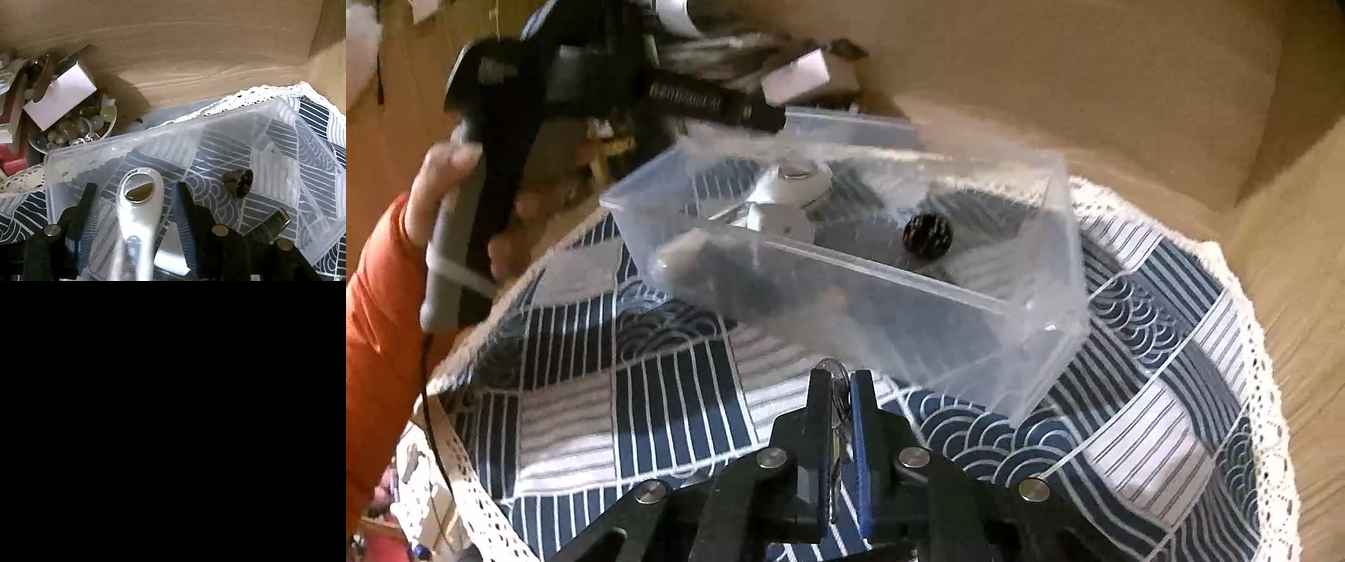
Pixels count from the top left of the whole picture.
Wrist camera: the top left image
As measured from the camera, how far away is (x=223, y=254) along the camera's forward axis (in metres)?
0.069

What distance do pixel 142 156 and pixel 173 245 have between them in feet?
0.390

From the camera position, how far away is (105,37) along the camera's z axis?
0.753 ft

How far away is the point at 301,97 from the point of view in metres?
0.363

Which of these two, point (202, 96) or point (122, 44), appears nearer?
point (122, 44)

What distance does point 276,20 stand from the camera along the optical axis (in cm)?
29.5

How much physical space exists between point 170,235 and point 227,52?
27.1 centimetres

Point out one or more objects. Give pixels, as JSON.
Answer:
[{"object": "clear plastic box", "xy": [326, 188]}]

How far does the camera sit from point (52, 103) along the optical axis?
0.184m

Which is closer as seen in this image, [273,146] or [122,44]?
[122,44]

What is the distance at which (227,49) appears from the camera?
0.309 metres

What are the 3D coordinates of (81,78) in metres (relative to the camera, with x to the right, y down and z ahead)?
(-0.084, -0.058, 0.186)

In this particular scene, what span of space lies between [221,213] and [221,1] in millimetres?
259

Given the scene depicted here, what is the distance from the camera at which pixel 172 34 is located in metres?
0.259

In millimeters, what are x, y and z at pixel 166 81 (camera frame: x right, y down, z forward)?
(-9, -85, 310)

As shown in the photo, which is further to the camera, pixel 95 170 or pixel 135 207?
pixel 95 170

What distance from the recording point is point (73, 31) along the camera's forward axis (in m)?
0.207

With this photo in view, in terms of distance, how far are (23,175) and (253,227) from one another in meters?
0.242
